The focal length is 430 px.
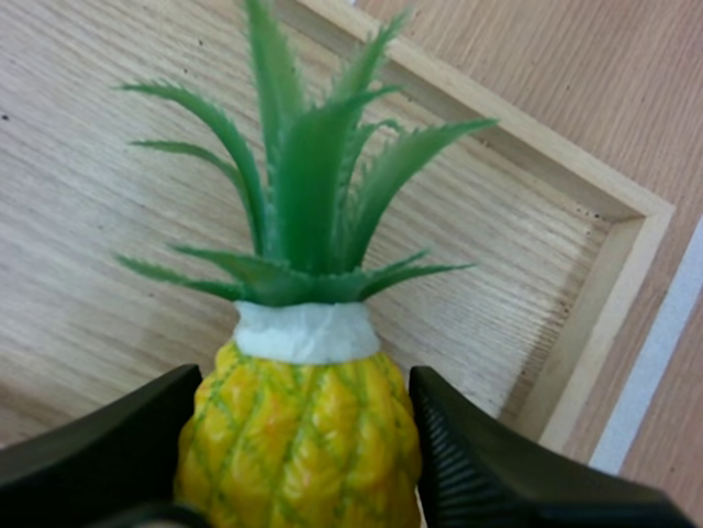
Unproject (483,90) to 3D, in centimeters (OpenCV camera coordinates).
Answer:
(3.9, -5.3, 12.7)

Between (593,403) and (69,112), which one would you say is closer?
(69,112)

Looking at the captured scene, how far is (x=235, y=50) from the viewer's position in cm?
13.3

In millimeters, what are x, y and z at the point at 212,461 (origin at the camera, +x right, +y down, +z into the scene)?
(-27, 37, 82)

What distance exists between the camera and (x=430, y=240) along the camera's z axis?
0.139 metres

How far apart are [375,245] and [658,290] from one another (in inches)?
4.28

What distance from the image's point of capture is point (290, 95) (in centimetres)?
8.7

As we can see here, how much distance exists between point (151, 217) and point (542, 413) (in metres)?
0.134

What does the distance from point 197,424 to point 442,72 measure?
4.50 inches

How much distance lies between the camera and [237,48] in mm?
133

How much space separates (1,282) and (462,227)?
0.142 meters

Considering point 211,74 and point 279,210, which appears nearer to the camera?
point 279,210

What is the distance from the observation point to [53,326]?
0.126m

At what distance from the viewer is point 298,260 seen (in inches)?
3.60

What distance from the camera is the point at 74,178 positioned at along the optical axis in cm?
12.8

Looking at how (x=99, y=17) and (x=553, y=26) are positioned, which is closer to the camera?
(x=99, y=17)

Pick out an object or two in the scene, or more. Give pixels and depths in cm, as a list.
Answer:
- yellow pineapple (297,440): 7.9 cm
- wooden tray (615,275): 13.1 cm

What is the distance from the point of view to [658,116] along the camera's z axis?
158 mm
